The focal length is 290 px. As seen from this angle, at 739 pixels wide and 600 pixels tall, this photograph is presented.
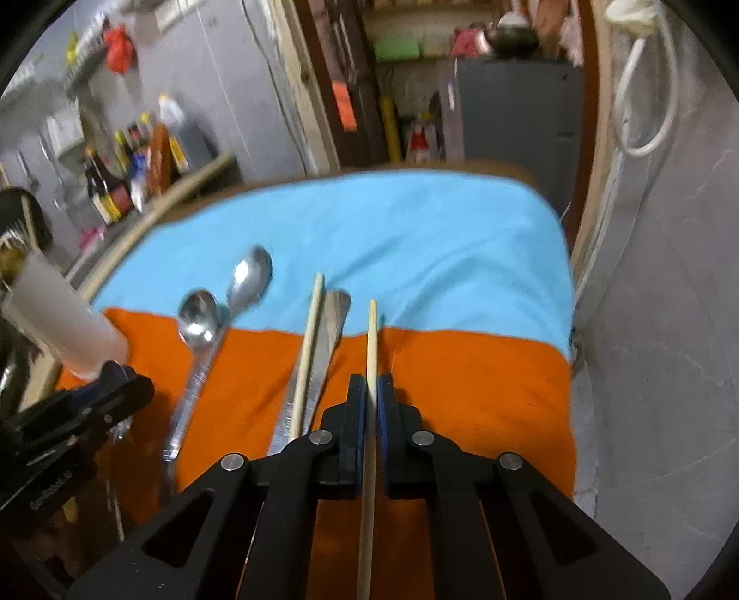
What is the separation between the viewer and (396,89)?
1.350 metres

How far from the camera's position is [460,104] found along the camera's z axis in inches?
27.67

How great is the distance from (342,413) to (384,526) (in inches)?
2.25

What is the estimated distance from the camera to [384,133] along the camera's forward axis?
4.299ft

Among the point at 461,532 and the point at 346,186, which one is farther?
the point at 346,186

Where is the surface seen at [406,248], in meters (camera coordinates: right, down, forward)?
(0.026, -0.040, 0.185)

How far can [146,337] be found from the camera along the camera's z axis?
0.193 meters

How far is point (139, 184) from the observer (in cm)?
52.9

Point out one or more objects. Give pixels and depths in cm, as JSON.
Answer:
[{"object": "pale chopstick", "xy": [372, 336], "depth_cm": 14.3}, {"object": "steel knife", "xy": [326, 365], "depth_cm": 15.0}]

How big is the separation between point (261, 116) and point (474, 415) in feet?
2.387

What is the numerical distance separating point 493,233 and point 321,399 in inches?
5.93

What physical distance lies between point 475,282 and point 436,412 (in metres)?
0.080

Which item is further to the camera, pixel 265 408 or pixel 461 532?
pixel 265 408

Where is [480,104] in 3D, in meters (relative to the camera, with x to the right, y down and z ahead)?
(0.362, -0.652, 0.681)

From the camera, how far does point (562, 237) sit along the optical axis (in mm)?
192

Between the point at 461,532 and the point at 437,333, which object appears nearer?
the point at 461,532

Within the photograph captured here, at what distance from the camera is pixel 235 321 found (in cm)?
18.7

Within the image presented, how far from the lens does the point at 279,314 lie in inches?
7.10
